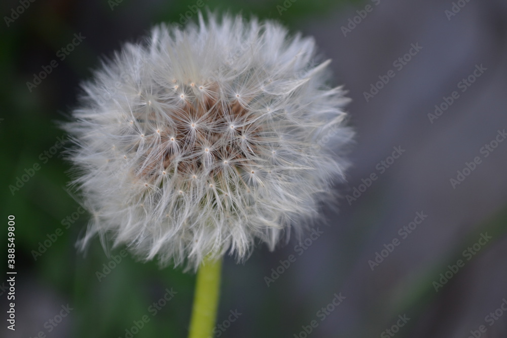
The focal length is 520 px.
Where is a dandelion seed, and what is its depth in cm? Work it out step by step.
Pixel: (183, 160)
Edge pixels: (79, 190), (341, 91)
Size in pixels = √((341 − 79)² + (190 − 91)²) = 280 px
Actual size ≈ 4.4 cm
Distance = focal length × actual size / size in pixels = 520 × 4.4 / 280 = 8.2 cm
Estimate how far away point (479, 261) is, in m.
0.115
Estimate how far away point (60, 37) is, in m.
0.106
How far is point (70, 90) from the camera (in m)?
0.111
